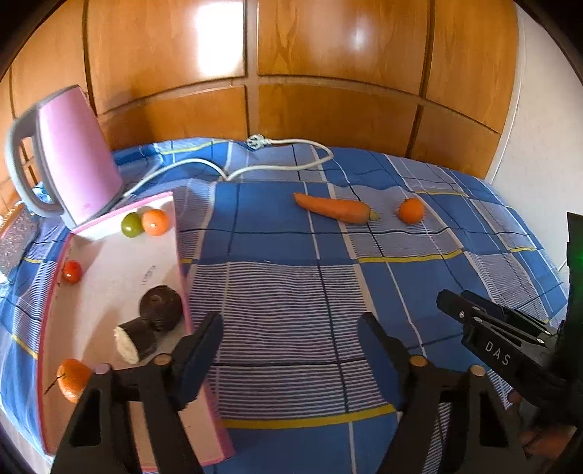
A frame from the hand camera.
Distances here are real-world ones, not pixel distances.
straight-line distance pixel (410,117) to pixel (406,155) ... 10.6 centimetres
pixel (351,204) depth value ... 27.4 centimetres
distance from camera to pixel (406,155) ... 48.5 centimetres
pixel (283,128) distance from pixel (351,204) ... 26.9 centimetres
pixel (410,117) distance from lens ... 40.6 centimetres
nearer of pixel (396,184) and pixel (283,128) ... pixel (396,184)
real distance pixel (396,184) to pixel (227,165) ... 30.6 centimetres
